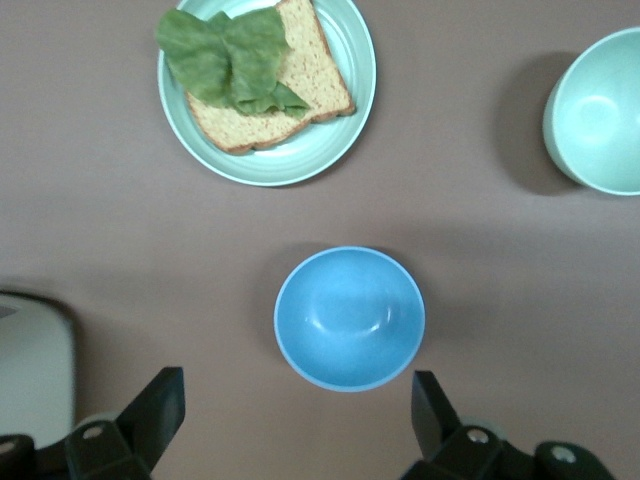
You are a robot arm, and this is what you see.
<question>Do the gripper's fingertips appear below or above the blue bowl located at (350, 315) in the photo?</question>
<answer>below</answer>
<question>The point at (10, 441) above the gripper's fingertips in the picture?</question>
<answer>no</answer>
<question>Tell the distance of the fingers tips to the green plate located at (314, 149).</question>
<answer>10.4 in</answer>
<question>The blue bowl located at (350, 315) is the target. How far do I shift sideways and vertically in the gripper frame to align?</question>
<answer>right: 1.5 in, then down: 1.2 in</answer>
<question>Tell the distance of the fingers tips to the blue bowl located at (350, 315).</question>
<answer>9.2 in</answer>
